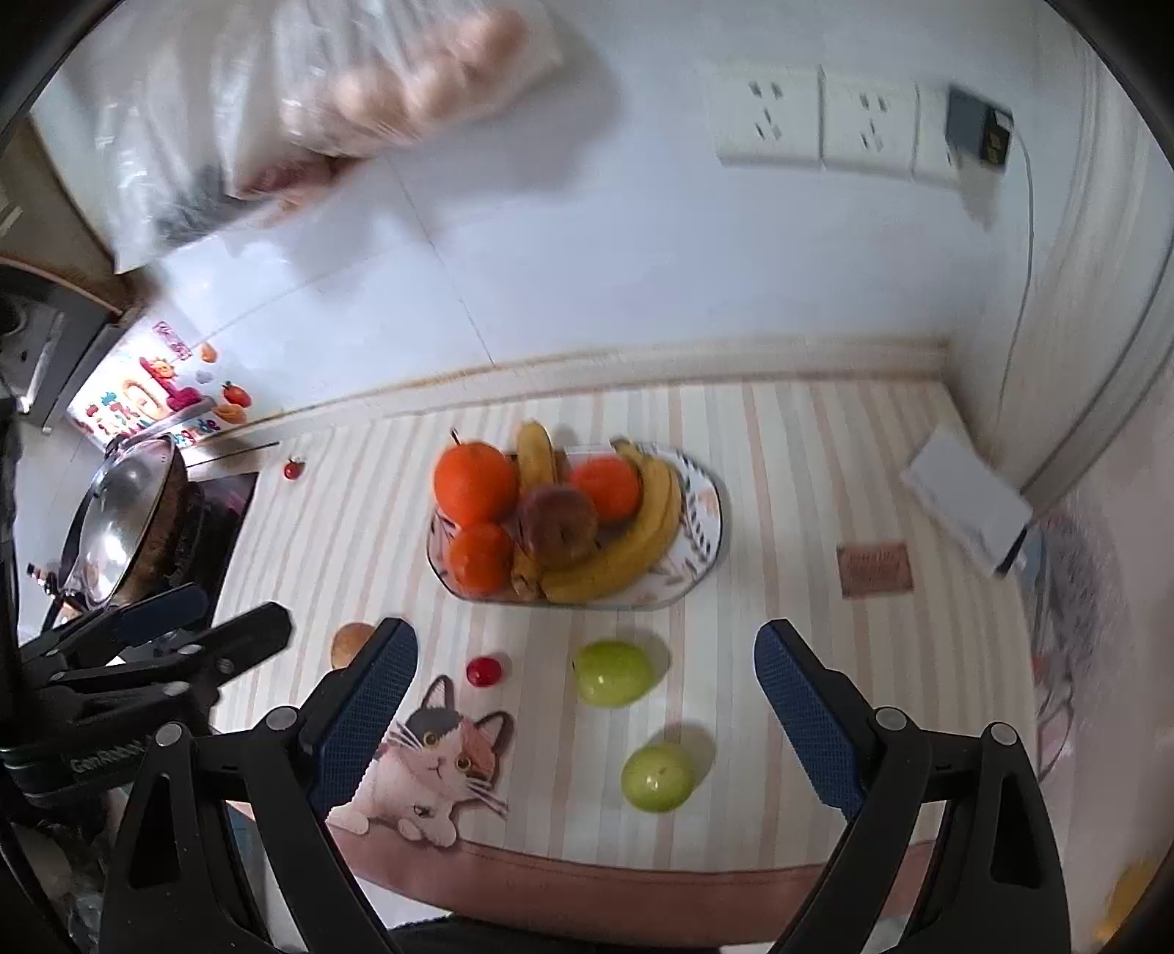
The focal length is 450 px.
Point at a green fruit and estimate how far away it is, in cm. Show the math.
Pixel: (613, 674)
Opposite edges: (576, 682), (650, 663)
Size in pixels = sqrt((650 - 576)**2 + (682 - 663)**2) = 76 px
Real size ~ 5.6 cm
Depth = focal length * real size / size in pixels = 450 * 5.6 / 76 = 33.2 cm
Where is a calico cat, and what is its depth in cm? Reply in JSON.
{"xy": [434, 763], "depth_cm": 33.9}
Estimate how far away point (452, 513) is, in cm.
39.6
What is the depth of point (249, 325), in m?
0.433
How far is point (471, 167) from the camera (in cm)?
29.4
